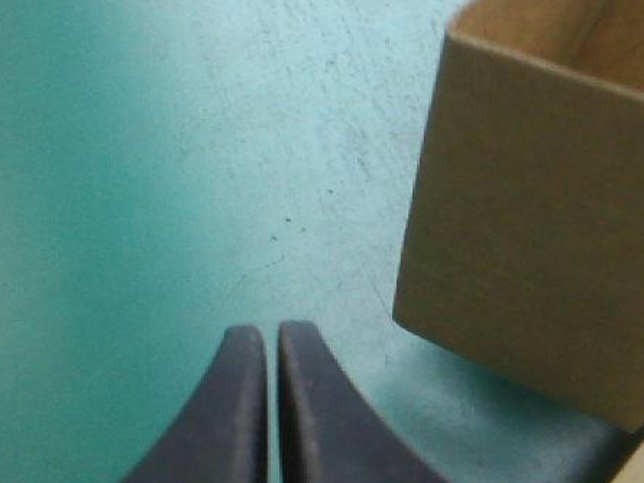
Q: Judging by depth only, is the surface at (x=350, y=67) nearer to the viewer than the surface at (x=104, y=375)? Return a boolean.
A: False
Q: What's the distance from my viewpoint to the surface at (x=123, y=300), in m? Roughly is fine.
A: 0.37 meters.
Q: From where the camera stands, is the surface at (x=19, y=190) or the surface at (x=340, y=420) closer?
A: The surface at (x=340, y=420).
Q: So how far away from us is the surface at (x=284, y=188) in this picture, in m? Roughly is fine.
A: 0.40 meters.
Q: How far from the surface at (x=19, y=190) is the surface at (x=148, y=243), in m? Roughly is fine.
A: 0.09 meters.
